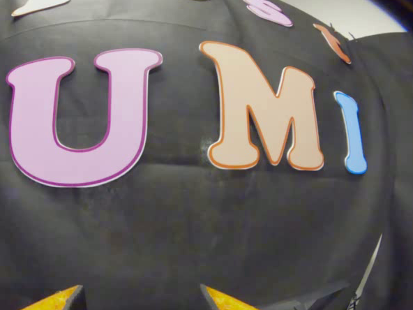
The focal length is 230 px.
direct distance the black booth cloth at x=144, y=235–the point at x=29, y=267 - 10.3 inches
the black booth cloth at x=144, y=235 camera range - 14.7 inches
Distance (the point at x=69, y=57, the point at x=232, y=261) - 22.7 inches
camera range gap the point at x=335, y=122 over the point at x=5, y=256 - 11.9 inches
